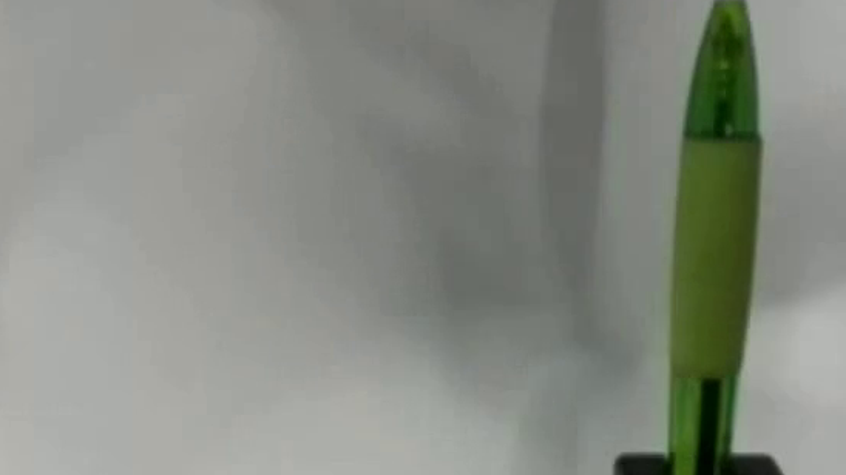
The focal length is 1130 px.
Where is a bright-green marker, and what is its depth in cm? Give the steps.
Pixel: (717, 250)
Opposite edges: (670, 275), (753, 281)
Size in pixels = √((753 - 670)² + (281 - 275)²) = 83 px
True size ≈ 1.1 cm
Distance = focal length · true size / size in pixels = 1130 · 1.1 / 83 = 15.0 cm
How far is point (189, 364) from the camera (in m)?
0.23
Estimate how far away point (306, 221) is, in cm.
21.7
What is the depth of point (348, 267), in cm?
22.1
